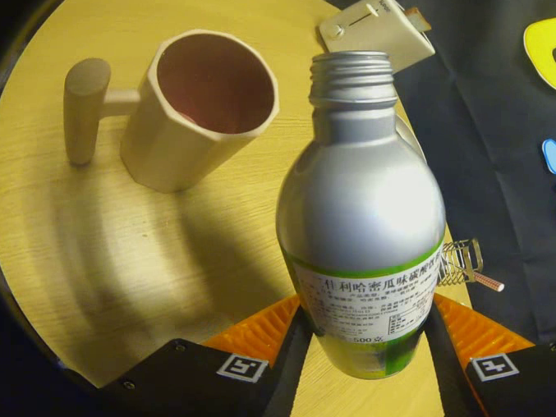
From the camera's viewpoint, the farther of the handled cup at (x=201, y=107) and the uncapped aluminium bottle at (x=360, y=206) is the handled cup.
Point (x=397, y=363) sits 0.116 meters from the camera.
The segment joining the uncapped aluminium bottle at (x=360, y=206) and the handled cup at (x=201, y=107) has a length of 0.189 meters.
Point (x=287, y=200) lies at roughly 0.087 meters from the camera.
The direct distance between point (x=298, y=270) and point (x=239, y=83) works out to 0.155 meters.
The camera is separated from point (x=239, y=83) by 0.176 meters.
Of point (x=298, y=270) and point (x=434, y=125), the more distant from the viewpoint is point (x=434, y=125).
